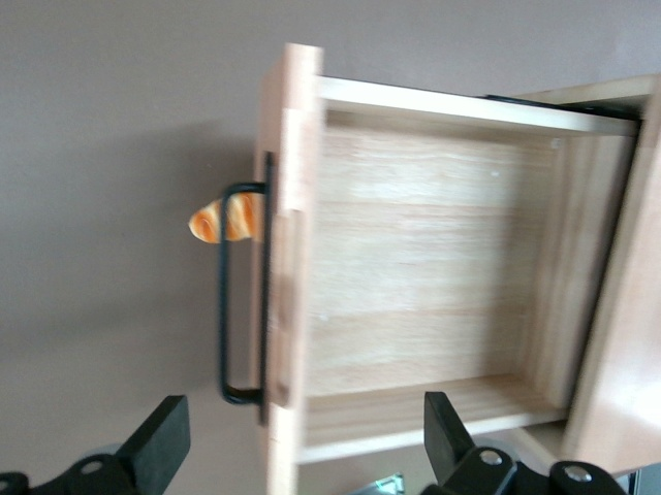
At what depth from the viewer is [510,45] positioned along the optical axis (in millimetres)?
580

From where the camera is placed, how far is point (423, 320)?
397 millimetres

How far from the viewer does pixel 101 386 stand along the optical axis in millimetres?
532

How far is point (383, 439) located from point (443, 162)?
24.6 cm

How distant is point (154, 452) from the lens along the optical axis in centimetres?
11.9

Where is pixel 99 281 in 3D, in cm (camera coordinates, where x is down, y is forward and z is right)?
(3.5, 49.9, -29.3)

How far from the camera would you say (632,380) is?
0.330 metres

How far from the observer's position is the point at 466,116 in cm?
28.3

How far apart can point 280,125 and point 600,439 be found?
14.32 inches

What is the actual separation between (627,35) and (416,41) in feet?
1.223

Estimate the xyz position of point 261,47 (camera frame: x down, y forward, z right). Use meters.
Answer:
(-0.251, 0.486, -0.088)

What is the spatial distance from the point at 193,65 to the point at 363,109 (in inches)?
11.11

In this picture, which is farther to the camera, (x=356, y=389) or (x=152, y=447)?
(x=356, y=389)

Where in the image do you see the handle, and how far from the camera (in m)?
(224, 299), 0.288 m

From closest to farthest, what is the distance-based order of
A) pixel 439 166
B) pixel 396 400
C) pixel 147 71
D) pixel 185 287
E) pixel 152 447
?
1. pixel 152 447
2. pixel 439 166
3. pixel 396 400
4. pixel 147 71
5. pixel 185 287

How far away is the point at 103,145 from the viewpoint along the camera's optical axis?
46.4 centimetres

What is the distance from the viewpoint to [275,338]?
10.36 inches

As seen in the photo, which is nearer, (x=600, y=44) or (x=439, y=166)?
(x=439, y=166)
